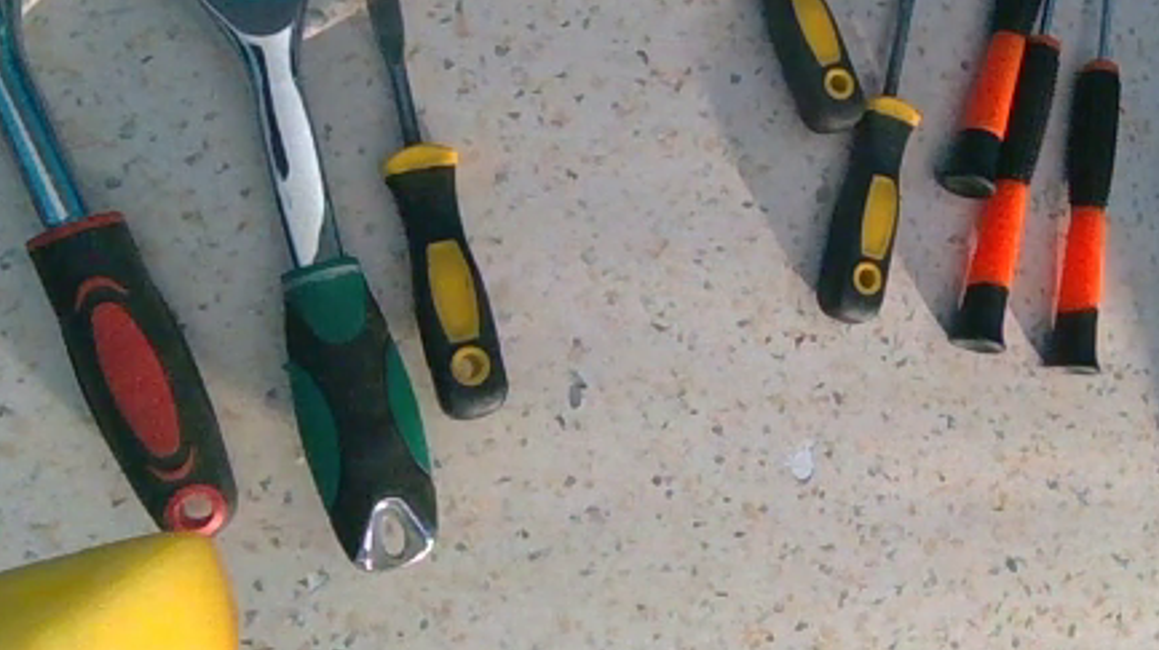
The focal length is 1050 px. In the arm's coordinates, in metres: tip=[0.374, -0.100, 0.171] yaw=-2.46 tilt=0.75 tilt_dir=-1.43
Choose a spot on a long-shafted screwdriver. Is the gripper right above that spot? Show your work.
Long-shafted screwdriver: at (817, 68)
Where the gripper would land: (447, 458)
Offset right in the picture ~ 0.087 m
Offset up in the picture ~ 0.097 m
Picture right, in the arm's axes = (cos(yaw), sin(yaw)) = (cos(-2.46), sin(-2.46)) = (-0.777, -0.630)
Picture up, in the arm's axes = (-sin(yaw), cos(yaw)) = (0.630, -0.777)
Move = offset right * picture right + offset up * picture up = 0.087 * (-0.777, -0.630) + 0.097 * (0.630, -0.777) = (-0.006, -0.130) m
New position = tip + move = (0.374, -0.100) + (-0.006, -0.130) = (0.368, -0.230) m
Length of the move = sqrt((-0.006)**2 + (-0.130)**2) = 0.130 m
Lined up (within 0.02 m)? 0.130 >= 0.02, so no
